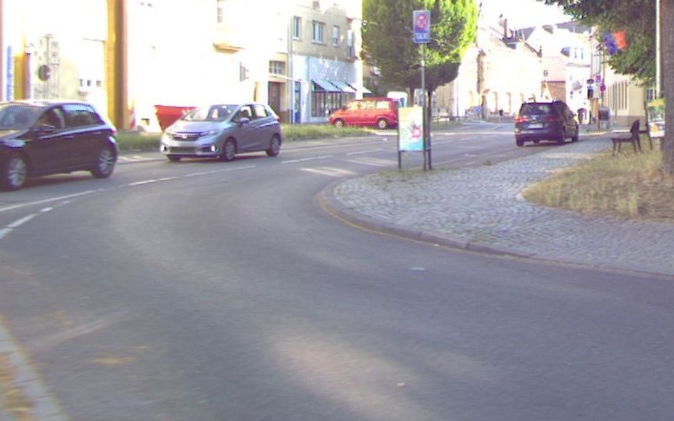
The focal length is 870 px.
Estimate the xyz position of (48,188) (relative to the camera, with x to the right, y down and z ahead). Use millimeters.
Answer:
(-4555, -386, 14950)

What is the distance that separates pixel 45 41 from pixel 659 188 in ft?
108

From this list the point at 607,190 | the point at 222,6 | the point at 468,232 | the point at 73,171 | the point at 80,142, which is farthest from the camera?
the point at 222,6

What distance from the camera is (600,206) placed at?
10.5 meters

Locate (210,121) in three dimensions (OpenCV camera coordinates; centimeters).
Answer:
(-308, -217, 2239)

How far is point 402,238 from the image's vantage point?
9.70 metres

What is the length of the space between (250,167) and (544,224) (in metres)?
10.5

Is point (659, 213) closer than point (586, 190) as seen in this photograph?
Yes

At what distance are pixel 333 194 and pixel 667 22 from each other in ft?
17.7

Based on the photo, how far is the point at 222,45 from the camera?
50.9 m

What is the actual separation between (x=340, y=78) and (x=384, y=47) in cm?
725

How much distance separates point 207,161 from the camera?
21453 mm

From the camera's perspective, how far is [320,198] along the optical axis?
13468 mm

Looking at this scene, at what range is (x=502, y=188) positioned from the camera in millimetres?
12704

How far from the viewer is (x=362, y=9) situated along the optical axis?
62272 mm

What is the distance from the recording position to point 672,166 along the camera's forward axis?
36.9ft

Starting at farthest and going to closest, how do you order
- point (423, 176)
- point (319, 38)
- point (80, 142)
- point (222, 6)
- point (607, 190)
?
point (319, 38) > point (222, 6) > point (80, 142) > point (423, 176) > point (607, 190)

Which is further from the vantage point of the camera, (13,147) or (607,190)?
(13,147)

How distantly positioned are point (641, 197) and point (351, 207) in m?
3.75

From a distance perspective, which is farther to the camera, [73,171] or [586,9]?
[586,9]

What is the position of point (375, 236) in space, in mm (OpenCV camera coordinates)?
(451, 279, 9804)

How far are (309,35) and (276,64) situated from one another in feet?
15.6

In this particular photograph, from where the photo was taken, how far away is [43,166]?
638 inches
